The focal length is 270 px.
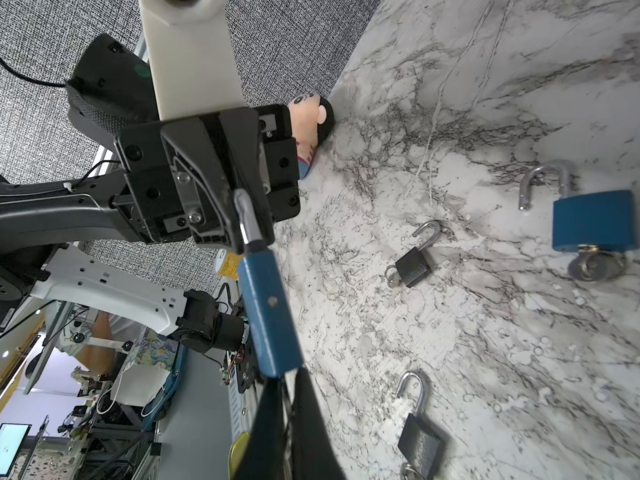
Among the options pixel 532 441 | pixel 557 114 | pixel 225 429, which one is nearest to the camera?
pixel 532 441

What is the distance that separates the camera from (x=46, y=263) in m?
0.319

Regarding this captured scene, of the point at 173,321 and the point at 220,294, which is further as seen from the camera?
the point at 220,294

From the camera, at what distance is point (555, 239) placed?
207 mm

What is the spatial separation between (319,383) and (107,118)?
340 mm

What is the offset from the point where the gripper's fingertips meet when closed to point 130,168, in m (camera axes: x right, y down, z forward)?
(-0.089, -0.082, 0.035)

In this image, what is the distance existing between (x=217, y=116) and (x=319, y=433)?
5.30 inches

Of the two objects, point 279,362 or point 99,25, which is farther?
point 99,25

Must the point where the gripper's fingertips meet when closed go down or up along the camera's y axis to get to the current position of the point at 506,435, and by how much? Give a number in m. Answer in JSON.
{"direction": "down", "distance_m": 0.076}

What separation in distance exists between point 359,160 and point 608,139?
0.931 ft

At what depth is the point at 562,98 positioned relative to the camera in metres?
0.247

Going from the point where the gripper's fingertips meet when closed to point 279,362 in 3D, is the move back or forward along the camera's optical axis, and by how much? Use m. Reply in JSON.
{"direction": "back", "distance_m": 0.020}

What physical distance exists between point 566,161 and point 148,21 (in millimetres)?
295

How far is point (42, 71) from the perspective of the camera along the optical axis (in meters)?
0.479

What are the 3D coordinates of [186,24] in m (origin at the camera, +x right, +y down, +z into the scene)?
(-0.061, -0.092, 0.113)

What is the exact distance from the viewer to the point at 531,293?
0.217 m

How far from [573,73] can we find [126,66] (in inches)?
14.10

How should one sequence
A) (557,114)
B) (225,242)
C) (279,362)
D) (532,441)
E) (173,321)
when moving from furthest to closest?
(173,321), (557,114), (532,441), (225,242), (279,362)

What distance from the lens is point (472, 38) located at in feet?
1.149

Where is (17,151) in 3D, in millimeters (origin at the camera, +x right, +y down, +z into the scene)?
(-663, -181, 513)

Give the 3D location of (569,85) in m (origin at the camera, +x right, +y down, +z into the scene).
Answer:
(0.210, -0.124, 0.246)

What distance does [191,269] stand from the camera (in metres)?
0.779

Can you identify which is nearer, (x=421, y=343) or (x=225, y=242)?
(x=225, y=242)

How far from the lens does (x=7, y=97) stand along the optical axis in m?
0.473

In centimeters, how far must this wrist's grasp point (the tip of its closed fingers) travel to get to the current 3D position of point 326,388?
26.9

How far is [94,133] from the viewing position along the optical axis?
194mm

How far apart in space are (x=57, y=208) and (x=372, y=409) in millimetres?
369
